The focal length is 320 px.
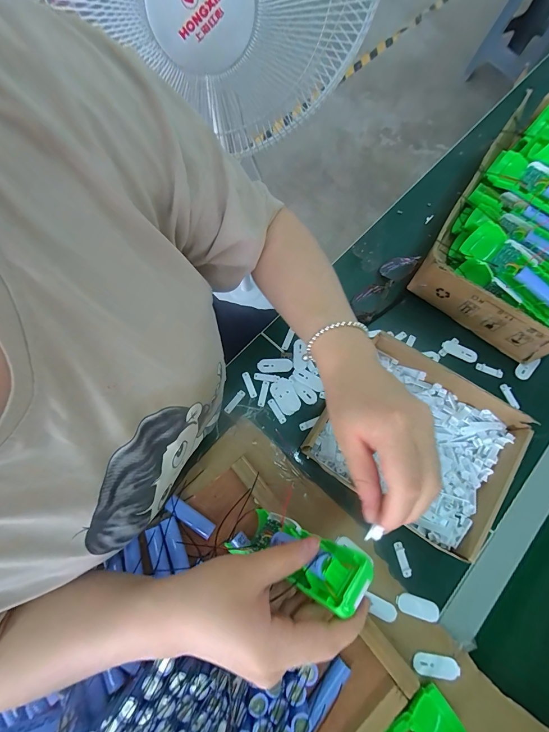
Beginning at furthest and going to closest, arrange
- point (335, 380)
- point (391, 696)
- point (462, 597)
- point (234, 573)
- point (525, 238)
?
point (525, 238) > point (462, 597) > point (391, 696) > point (335, 380) > point (234, 573)

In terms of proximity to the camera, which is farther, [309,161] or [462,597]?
[309,161]

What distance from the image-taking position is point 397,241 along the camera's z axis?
52.4 cm

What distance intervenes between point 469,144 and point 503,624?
2.803 feet

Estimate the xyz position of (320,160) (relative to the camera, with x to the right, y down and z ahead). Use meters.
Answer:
(0.228, -1.020, 1.582)

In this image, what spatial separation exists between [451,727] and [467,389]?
1.142 ft

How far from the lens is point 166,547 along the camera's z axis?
37.4cm

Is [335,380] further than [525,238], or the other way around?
[525,238]

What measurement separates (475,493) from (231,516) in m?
0.292

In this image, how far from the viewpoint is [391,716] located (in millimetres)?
321

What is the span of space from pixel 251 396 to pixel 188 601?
0.854 feet

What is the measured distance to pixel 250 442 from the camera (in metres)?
0.427

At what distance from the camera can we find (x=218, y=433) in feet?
1.414

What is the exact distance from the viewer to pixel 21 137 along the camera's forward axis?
0.164 m

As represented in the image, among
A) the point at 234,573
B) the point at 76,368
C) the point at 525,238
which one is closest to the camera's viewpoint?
the point at 76,368

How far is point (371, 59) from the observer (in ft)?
5.994

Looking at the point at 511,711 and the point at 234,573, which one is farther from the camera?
the point at 511,711

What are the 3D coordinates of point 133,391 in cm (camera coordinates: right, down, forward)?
(-10.3, 1.9, 23.2)

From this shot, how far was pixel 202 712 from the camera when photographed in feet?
0.920

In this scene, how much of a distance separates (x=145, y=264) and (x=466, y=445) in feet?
1.356

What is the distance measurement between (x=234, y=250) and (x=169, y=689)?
40.9 cm

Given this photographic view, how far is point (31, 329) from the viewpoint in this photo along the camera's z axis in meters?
0.171

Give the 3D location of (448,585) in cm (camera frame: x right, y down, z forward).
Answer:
(20.4, 25.7, 37.3)
